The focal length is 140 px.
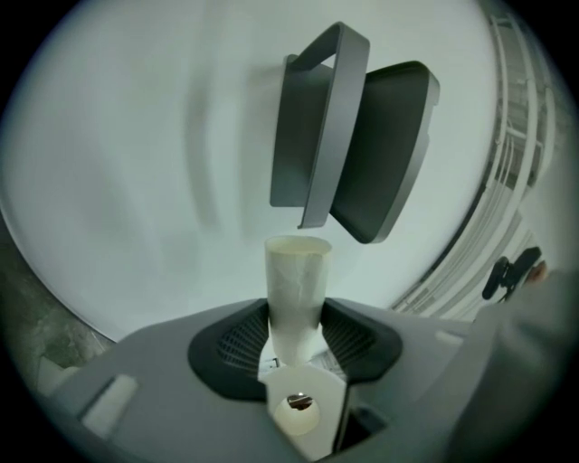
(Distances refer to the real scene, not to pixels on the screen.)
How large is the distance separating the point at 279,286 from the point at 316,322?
4.7cm

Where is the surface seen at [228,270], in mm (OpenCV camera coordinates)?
(-87, 55, 176)

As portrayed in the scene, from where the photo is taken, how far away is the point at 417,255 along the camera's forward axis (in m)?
0.331

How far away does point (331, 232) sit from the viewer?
178 mm

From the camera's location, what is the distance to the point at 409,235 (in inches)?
9.75

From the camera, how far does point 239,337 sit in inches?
2.61

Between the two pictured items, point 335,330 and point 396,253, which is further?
point 396,253

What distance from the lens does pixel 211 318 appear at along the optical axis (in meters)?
0.066

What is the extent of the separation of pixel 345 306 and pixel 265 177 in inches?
5.14

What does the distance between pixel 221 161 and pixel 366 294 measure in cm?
43.2

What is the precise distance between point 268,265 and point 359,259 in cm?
19.4

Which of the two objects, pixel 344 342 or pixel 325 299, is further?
pixel 325 299

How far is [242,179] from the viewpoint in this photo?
122mm

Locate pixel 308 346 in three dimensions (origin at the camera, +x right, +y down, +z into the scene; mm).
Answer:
(16, 104, 100)

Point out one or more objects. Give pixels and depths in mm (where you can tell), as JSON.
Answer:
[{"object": "holder", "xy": [353, 149]}, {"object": "tube", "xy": [298, 281], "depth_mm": 85}]

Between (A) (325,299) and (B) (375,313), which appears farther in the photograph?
(A) (325,299)

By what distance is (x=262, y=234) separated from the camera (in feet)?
0.525

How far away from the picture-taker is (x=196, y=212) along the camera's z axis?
12.7cm
